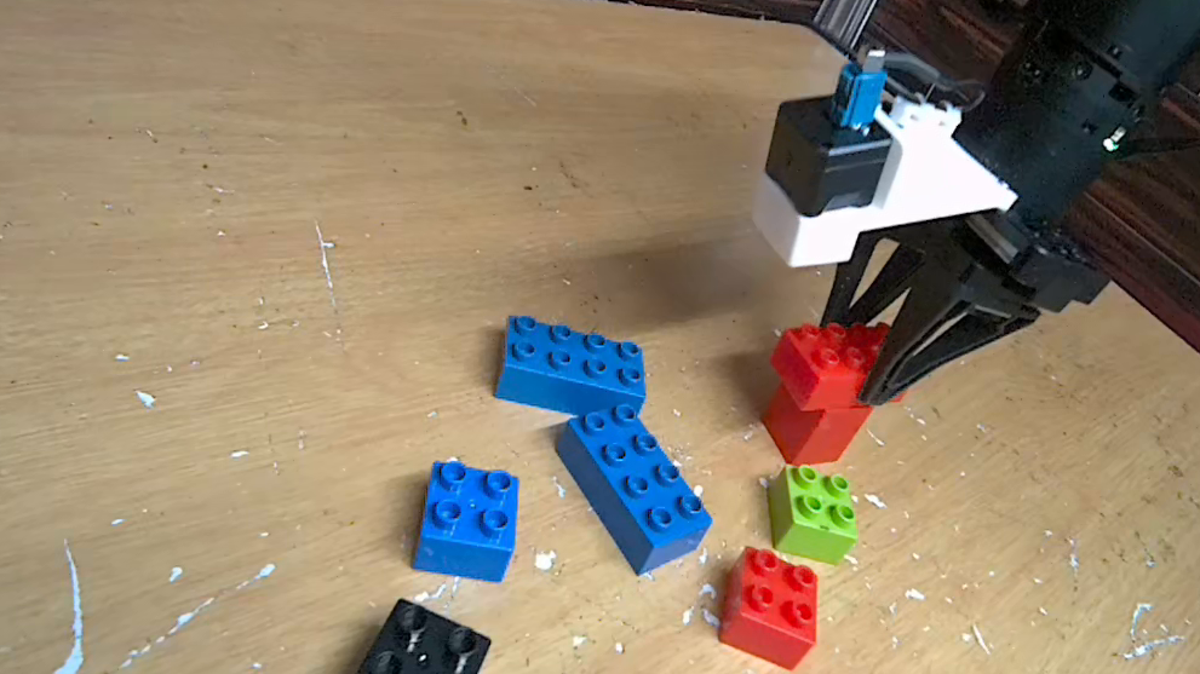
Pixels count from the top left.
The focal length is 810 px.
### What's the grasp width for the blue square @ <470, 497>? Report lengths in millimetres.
30

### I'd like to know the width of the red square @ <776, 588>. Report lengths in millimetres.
32

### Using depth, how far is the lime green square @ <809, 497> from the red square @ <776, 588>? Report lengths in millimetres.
49

